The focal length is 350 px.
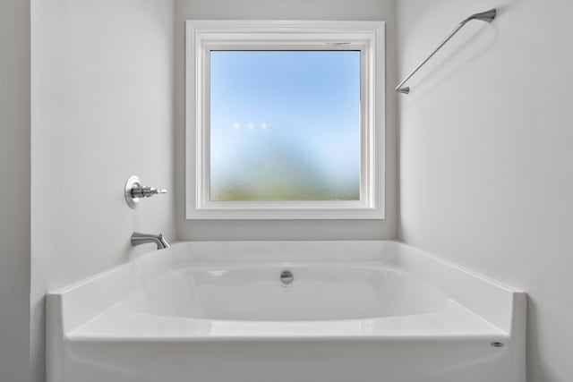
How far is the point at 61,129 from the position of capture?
3.13 ft

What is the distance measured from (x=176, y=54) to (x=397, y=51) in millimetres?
1172

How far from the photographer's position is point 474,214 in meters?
1.10

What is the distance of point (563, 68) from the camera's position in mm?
751

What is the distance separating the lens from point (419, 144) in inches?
61.6

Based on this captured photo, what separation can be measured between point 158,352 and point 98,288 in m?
0.34

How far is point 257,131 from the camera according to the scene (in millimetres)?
2049

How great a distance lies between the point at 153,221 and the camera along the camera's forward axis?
158 centimetres

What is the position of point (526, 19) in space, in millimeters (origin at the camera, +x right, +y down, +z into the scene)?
(589, -421, 864)

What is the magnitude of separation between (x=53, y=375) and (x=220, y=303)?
2.70 ft

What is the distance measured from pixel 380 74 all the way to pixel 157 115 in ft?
3.82

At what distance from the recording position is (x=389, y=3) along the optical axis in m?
1.90

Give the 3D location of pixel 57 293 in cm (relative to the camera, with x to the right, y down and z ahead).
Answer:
(-57, 26, 89)

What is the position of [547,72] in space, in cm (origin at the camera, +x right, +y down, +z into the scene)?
(59, -27, 80)

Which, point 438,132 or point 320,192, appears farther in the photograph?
point 320,192

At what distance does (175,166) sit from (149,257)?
0.61 metres

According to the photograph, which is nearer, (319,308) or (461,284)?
(461,284)

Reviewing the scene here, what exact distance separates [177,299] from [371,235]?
1020mm

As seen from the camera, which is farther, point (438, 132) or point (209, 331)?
point (438, 132)

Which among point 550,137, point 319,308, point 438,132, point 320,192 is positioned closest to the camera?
point 550,137

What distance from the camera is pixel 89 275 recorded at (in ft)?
3.52

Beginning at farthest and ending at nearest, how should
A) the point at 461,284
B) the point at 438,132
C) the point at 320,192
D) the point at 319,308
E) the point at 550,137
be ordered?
the point at 320,192 → the point at 319,308 → the point at 438,132 → the point at 461,284 → the point at 550,137

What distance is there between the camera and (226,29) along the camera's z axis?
74.1 inches
